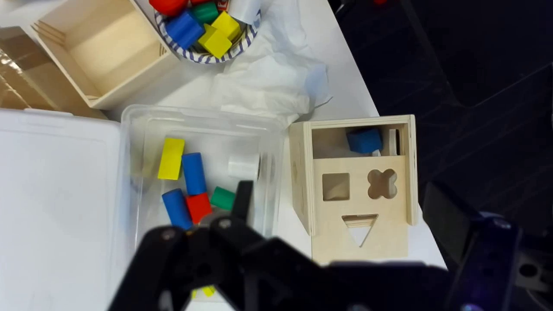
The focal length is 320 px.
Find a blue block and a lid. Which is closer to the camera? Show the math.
Blue block: at (363, 138), depth ≈ 45.4 cm
Lid: at (60, 146), depth ≈ 40.8 cm
Depths: 40.8 < 45.4
Closer to the camera: lid
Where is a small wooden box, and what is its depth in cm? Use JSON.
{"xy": [104, 46], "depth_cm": 47.5}
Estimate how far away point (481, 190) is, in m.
1.38
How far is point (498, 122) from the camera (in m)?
1.35
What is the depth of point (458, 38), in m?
0.38
